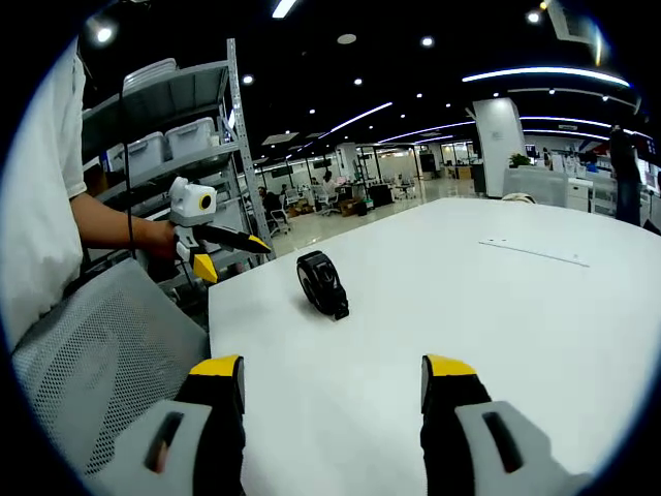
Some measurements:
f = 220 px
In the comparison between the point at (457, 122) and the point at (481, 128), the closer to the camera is the point at (481, 128).
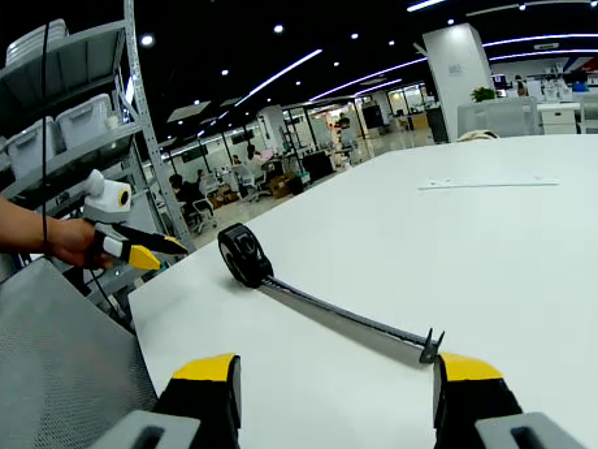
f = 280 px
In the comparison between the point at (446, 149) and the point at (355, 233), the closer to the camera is the point at (355, 233).
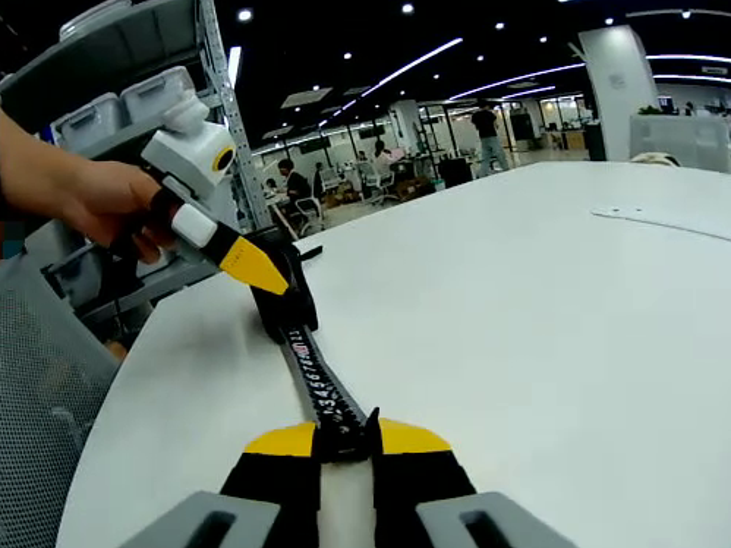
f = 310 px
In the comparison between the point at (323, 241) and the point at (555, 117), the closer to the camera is the point at (323, 241).
